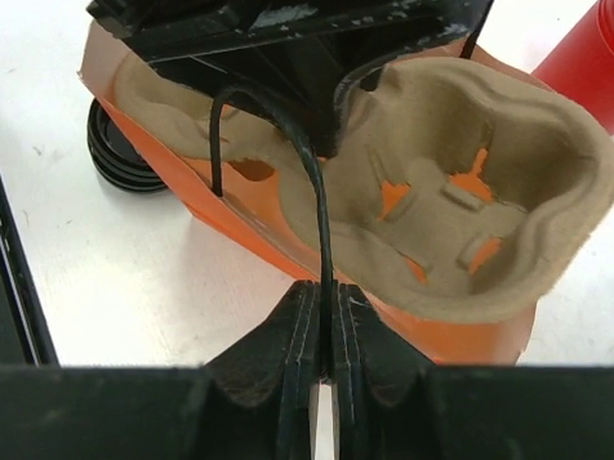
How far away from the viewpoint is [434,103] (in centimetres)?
20.7

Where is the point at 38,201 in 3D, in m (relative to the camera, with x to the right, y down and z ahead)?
(-0.237, -0.025, 0.454)

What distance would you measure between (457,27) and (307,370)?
63mm

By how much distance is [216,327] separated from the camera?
436 mm

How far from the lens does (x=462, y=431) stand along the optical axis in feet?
0.099

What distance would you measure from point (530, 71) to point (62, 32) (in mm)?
488

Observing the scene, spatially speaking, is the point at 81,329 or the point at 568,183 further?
the point at 81,329

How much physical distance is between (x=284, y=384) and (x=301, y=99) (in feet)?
0.321

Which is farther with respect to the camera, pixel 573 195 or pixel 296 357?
pixel 573 195

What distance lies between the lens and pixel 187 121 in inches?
8.58

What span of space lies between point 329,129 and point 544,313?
1.258ft

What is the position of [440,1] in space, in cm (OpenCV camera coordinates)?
(2.1, -3.6, 7.7)

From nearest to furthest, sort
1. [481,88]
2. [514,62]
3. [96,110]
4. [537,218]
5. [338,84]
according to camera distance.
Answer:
[338,84], [537,218], [481,88], [96,110], [514,62]

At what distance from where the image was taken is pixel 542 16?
0.559 m

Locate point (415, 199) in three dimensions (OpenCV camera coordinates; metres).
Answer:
(0.047, -0.013, 0.215)

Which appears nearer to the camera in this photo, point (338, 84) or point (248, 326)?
point (338, 84)

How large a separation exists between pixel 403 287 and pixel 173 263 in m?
0.327

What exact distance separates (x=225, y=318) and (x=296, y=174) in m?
0.275

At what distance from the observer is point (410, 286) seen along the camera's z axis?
159 mm

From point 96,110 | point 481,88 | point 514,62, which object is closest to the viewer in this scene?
point 481,88

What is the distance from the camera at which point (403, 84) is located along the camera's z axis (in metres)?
0.208

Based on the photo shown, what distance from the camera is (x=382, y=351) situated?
0.300 feet

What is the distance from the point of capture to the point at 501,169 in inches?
7.98
